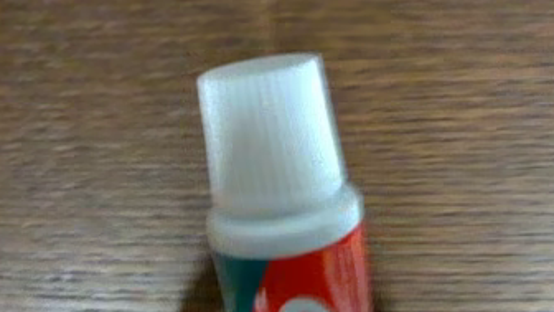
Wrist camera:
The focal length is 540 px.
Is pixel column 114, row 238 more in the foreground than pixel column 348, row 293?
no
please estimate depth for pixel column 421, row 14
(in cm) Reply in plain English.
The depth is 8.0 centimeters.
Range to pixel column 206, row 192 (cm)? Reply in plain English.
9.1 centimeters.
